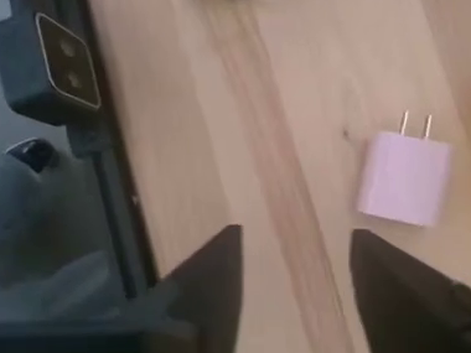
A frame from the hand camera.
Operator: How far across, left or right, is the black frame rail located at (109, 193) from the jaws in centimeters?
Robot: 10.0 cm left
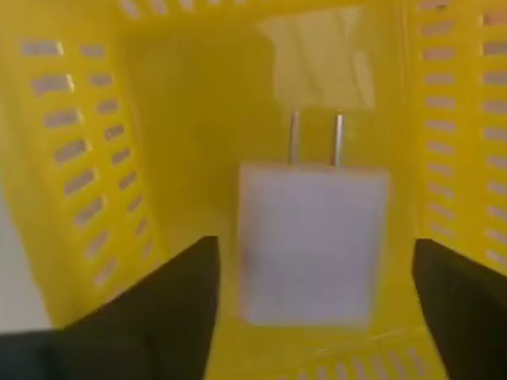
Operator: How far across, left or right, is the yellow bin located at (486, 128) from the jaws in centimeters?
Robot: 4.5 cm right
